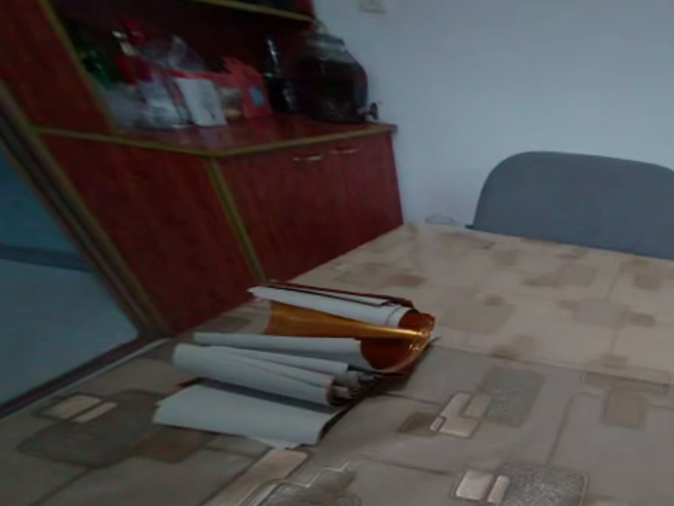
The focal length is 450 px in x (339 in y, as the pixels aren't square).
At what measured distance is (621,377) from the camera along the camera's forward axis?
0.354 m

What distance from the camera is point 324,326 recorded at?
46.4cm

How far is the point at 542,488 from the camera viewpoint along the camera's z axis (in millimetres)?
256

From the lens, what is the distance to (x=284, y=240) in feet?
4.996

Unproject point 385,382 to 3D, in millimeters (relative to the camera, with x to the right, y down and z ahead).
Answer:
(29, 146, 413)

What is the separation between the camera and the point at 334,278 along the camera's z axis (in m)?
0.644

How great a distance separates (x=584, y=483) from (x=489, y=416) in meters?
0.106

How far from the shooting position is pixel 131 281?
166.0 cm

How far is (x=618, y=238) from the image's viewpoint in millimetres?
702

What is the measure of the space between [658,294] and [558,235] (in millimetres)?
267

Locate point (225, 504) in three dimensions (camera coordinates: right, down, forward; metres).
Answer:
(-0.072, 0.204, 0.314)

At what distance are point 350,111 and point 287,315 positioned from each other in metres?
1.441

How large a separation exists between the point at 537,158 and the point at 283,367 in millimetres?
635

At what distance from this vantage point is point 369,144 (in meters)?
1.809

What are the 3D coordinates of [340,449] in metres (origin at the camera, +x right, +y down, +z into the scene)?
(-0.008, 0.184, 0.341)

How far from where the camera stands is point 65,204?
159.8cm
